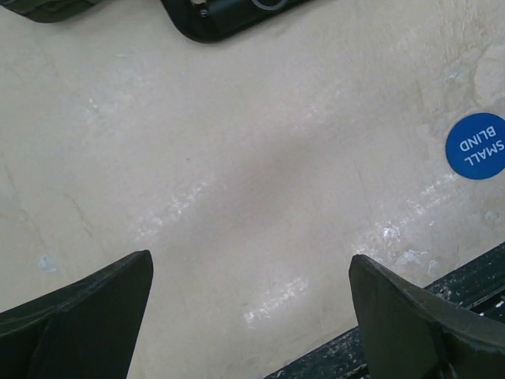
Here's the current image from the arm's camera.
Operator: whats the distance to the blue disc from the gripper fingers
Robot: Around 21.3 cm.
